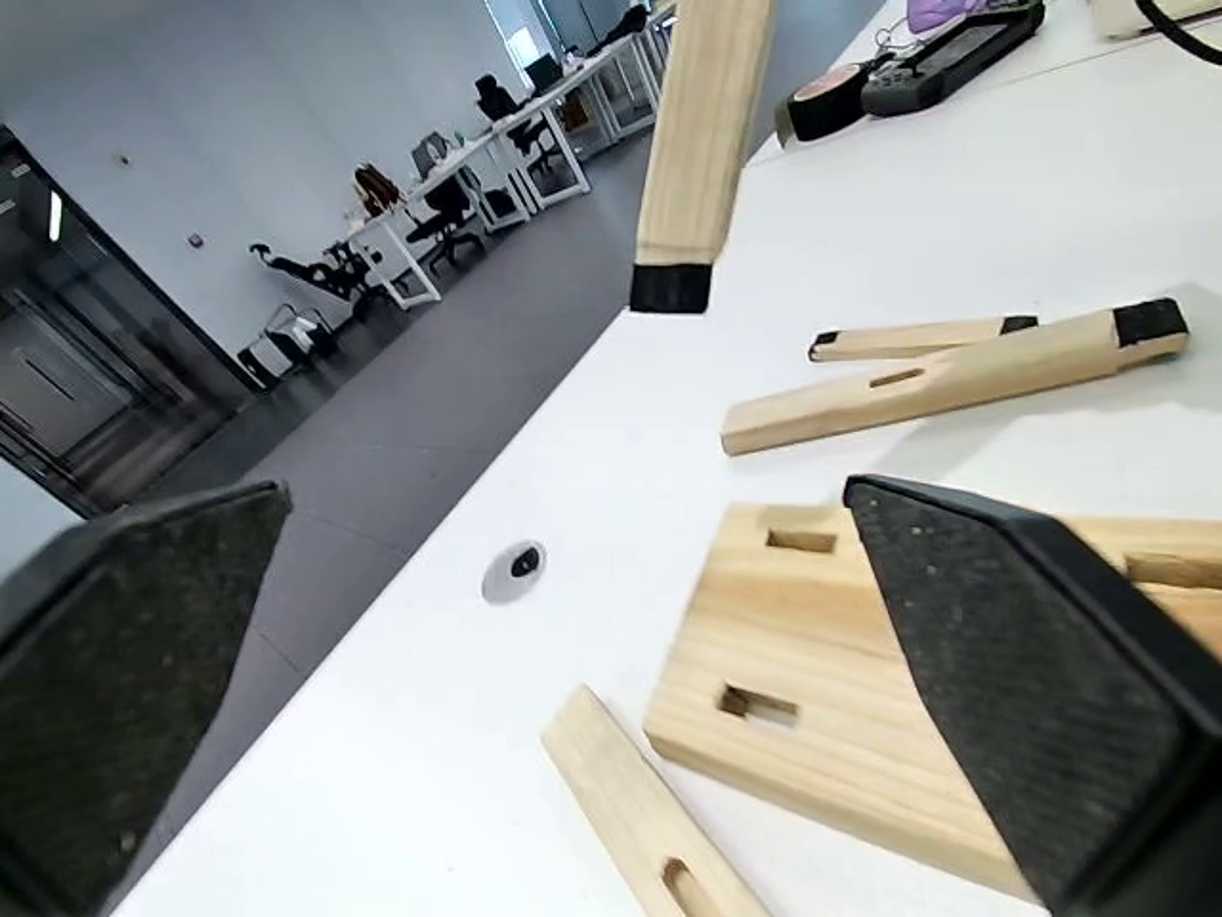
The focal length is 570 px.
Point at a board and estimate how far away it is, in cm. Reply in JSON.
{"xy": [1083, 348], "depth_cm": 29.7}
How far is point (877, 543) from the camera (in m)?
0.090
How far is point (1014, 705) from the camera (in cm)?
6.2
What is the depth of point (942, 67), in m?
0.677
